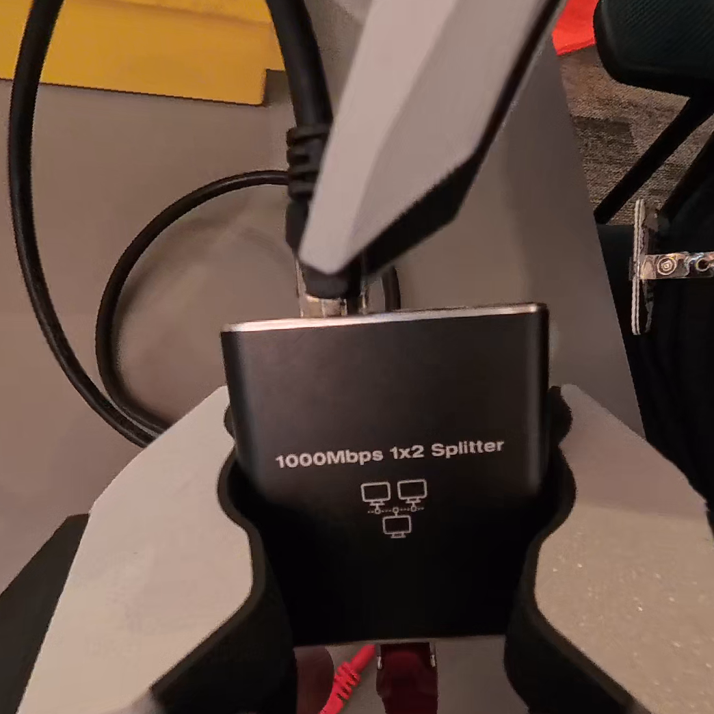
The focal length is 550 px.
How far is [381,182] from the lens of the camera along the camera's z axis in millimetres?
75

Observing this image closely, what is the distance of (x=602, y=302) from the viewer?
0.307 meters

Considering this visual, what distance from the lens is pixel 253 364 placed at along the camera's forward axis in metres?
0.087

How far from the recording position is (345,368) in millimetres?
86

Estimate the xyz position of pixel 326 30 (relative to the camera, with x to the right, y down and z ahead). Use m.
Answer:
(-0.014, -0.184, 0.354)

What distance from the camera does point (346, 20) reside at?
0.355m

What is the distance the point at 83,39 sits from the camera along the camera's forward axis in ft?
0.915

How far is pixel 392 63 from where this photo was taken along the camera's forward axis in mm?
69

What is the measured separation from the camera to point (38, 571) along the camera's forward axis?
3.06 inches

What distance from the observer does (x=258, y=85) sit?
1.005ft
